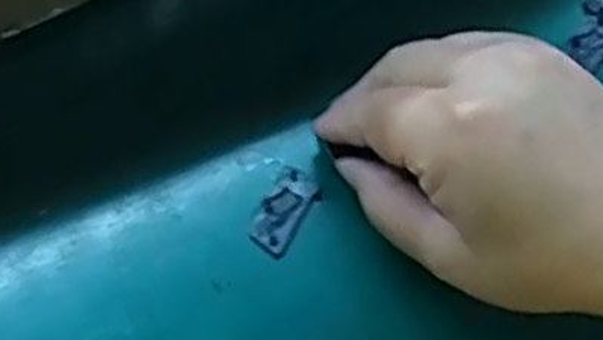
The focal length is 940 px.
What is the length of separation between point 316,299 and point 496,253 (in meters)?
0.077

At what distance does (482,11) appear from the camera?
1.784ft

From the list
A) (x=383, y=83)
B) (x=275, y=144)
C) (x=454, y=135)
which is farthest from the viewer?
(x=275, y=144)

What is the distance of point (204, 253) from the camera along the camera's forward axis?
355 mm

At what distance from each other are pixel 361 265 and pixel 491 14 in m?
0.243

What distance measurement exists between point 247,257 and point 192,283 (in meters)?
0.023

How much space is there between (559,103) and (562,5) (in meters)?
0.262

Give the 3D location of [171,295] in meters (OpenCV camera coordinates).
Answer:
(-0.048, 0.046, 0.347)

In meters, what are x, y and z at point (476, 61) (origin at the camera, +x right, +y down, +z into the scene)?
(0.056, -0.035, 0.304)

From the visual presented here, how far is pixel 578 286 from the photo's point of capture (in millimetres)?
299

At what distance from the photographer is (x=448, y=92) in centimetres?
29.8

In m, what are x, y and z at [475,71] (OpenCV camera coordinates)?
(0.055, -0.031, 0.299)

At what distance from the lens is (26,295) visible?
1.127ft

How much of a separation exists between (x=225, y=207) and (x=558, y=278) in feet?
0.423

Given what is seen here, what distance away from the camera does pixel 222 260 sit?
35.4 cm

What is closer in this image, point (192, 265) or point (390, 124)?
point (390, 124)

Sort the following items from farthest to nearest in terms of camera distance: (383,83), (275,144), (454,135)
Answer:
(275,144), (383,83), (454,135)

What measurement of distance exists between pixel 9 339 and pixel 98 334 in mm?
32

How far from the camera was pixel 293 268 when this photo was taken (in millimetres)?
354

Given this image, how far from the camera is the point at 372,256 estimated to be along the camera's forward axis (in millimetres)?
355

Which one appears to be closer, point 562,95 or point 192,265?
point 562,95

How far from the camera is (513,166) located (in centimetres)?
28.1

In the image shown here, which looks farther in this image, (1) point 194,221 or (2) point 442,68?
(1) point 194,221
